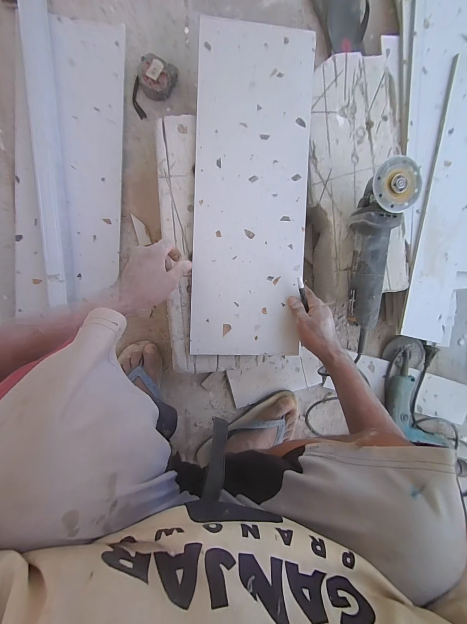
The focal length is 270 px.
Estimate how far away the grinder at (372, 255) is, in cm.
48.6
